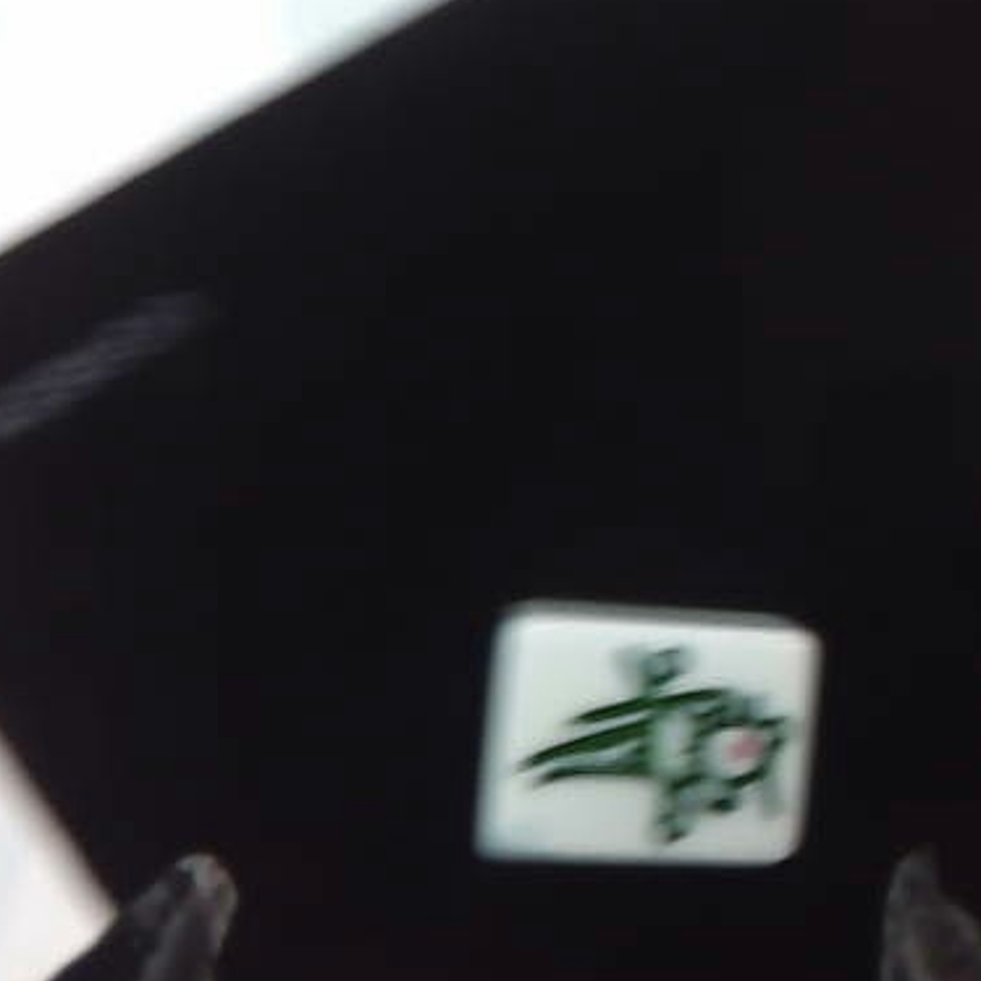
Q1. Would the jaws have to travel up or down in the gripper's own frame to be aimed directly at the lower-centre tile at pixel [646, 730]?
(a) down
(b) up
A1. (a)

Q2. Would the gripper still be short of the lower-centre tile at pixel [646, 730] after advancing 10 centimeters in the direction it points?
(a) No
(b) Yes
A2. (a)

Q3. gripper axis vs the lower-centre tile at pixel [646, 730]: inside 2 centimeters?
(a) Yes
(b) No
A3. (b)

